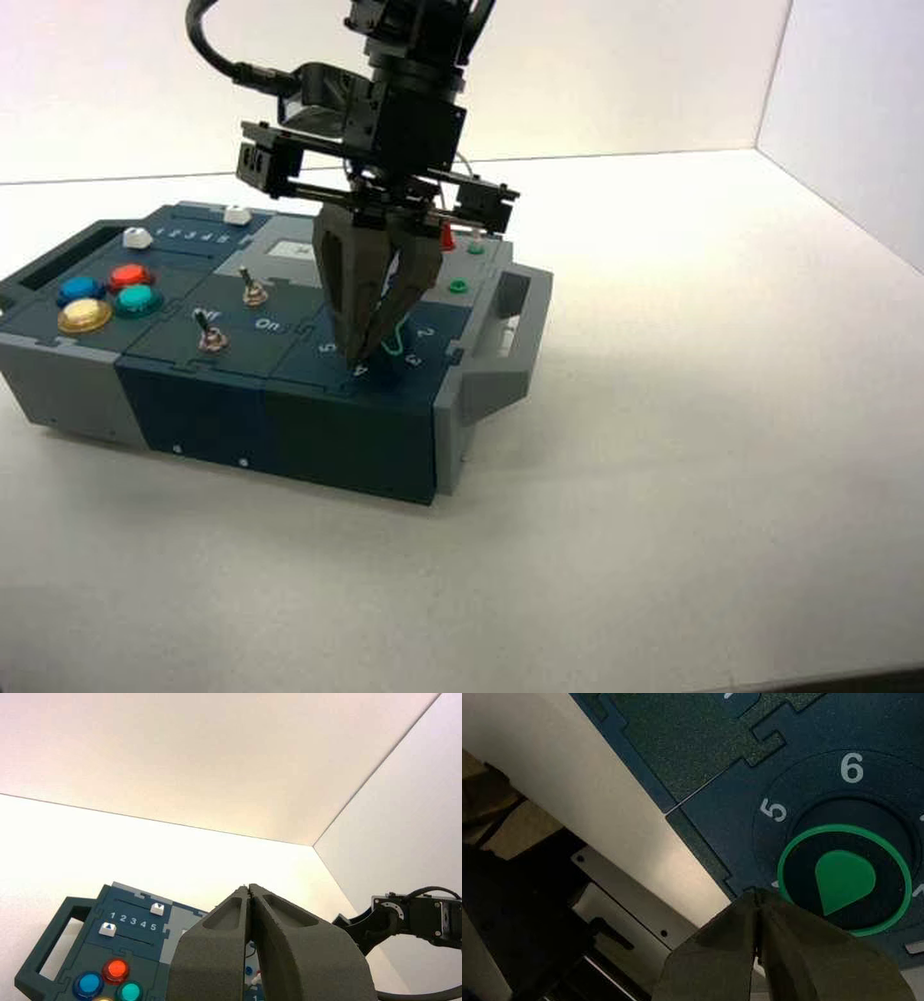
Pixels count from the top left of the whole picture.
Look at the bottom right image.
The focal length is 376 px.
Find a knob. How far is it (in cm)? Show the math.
Pixel: (844, 882)
Edges: (794, 832), (911, 891)
Size in the image = √((911 − 794)² + (891 − 832)²) = 131 px
Actual size ≈ 3.8 cm
Depth = focal length × actual size / size in the image = 376 × 3.8 / 131 = 10.9 cm
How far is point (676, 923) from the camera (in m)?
0.49
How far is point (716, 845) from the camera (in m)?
0.15
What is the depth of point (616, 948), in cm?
41.1
